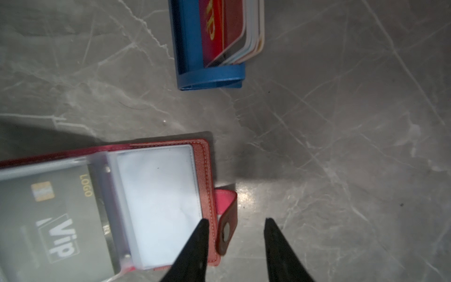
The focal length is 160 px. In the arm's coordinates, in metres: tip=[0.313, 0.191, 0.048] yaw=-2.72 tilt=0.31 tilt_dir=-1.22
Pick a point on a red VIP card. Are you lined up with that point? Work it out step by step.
Red VIP card: pixel (220, 27)
Spot straight below the gripper: (230, 199)
Error right in the image: about -0.007 m
Error up in the image: about 0.099 m
Image right, in the arm's axes = (cos(yaw), sin(yaw)) = (cos(-2.72), sin(-2.72)) = (-0.912, -0.409)
Image up, in the arm's axes = (-sin(yaw), cos(yaw)) = (0.409, -0.912)
Move = error right * image right + error up * image up = -0.007 * (-0.912, -0.409) + 0.099 * (0.409, -0.912) = (0.047, -0.087) m
New position = tip + move = (0.313, 0.191) + (0.047, -0.087) = (0.360, 0.104) m
Length of the move = sqrt(0.047^2 + (-0.087)^2) = 0.099 m
Lined up (within 0.02 m)? 0.099 >= 0.02, so no
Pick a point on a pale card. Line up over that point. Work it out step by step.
Pale card: pixel (158, 202)
Spot straight below the gripper: (230, 199)
Error right in the image: about -0.058 m
Error up in the image: about -0.002 m
Image right, in the arm's axes = (cos(yaw), sin(yaw)) = (cos(-2.72), sin(-2.72)) = (-0.912, -0.409)
Image up, in the arm's axes = (-sin(yaw), cos(yaw)) = (0.409, -0.912)
Move = error right * image right + error up * image up = -0.058 * (-0.912, -0.409) + (-0.002) * (0.409, -0.912) = (0.052, 0.026) m
New position = tip + move = (0.313, 0.191) + (0.052, 0.026) = (0.365, 0.217) m
Length of the move = sqrt(0.052^2 + 0.026^2) = 0.058 m
Lined up to begin with (within 0.02 m)? 0.058 >= 0.02, so no
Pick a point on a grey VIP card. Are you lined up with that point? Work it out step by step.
Grey VIP card: pixel (48, 220)
Spot straight below the gripper: (230, 199)
Error right in the image: about -0.116 m
Error up in the image: about 0.000 m
Image right, in the arm's axes = (cos(yaw), sin(yaw)) = (cos(-2.72), sin(-2.72)) = (-0.912, -0.409)
Image up, in the arm's axes = (-sin(yaw), cos(yaw)) = (0.409, -0.912)
Move = error right * image right + error up * image up = -0.116 * (-0.912, -0.409) + 0.000 * (0.409, -0.912) = (0.106, 0.047) m
New position = tip + move = (0.313, 0.191) + (0.106, 0.047) = (0.419, 0.238) m
Length of the move = sqrt(0.106^2 + 0.047^2) = 0.116 m
Lined up (within 0.02 m)? 0.116 >= 0.02, so no
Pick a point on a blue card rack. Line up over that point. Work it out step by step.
Blue card rack: pixel (187, 48)
Spot straight below the gripper: (230, 199)
Error right in the image: about -0.028 m
Error up in the image: about 0.099 m
Image right, in the arm's axes = (cos(yaw), sin(yaw)) = (cos(-2.72), sin(-2.72)) = (-0.912, -0.409)
Image up, in the arm's axes = (-sin(yaw), cos(yaw)) = (0.409, -0.912)
Move = error right * image right + error up * image up = -0.028 * (-0.912, -0.409) + 0.099 * (0.409, -0.912) = (0.066, -0.079) m
New position = tip + move = (0.313, 0.191) + (0.066, -0.079) = (0.379, 0.112) m
Length of the move = sqrt(0.066^2 + (-0.079)^2) = 0.103 m
Lined up to begin with (within 0.02 m)? 0.103 >= 0.02, so no
